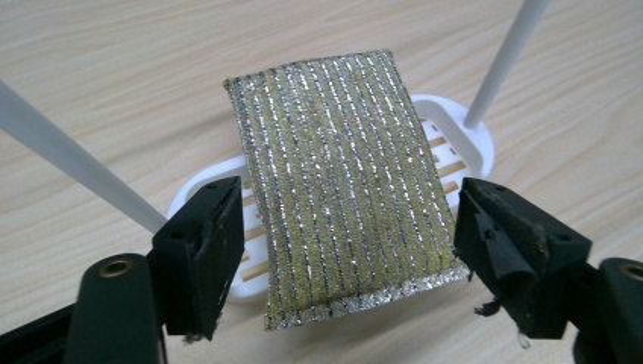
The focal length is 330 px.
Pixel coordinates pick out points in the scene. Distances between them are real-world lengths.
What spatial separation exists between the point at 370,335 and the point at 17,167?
0.752 feet

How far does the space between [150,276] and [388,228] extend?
0.320 ft

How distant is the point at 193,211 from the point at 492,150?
145mm

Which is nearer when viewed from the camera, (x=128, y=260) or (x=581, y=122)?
(x=128, y=260)

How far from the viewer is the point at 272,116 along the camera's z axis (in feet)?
0.511

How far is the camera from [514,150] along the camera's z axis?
7.61 inches

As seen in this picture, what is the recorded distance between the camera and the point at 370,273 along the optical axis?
134mm

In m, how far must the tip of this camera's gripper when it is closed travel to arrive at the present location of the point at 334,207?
0.028

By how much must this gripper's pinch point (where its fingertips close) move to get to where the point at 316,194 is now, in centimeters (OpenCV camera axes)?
(-1.2, -0.2, 2.9)

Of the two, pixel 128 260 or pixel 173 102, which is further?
pixel 173 102

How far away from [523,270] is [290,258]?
8.5 centimetres

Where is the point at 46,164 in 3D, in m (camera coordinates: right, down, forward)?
(-0.170, -0.011, 0.201)

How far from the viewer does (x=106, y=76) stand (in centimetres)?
23.4

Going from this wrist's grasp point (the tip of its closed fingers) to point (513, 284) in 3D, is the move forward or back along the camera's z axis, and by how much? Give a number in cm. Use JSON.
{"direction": "back", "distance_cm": 3.8}

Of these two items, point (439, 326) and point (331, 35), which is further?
point (331, 35)

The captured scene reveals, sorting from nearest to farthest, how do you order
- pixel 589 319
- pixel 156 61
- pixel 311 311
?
pixel 589 319 → pixel 311 311 → pixel 156 61

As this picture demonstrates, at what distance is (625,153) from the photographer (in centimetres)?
19.0

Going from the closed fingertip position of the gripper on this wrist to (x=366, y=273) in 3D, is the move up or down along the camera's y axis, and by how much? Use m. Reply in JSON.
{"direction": "down", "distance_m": 0.030}

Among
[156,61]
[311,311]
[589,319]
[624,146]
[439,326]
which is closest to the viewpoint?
[589,319]

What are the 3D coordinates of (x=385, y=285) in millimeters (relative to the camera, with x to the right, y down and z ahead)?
(26, 42, 134)

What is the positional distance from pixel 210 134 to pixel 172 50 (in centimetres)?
8.7

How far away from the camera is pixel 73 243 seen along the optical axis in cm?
17.7

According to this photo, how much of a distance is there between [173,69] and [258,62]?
61 millimetres

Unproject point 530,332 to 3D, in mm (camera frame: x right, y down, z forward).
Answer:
(46, 33, 72)

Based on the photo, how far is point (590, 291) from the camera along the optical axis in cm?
6.3

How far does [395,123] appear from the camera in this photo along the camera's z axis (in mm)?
156

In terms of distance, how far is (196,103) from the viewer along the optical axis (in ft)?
0.719
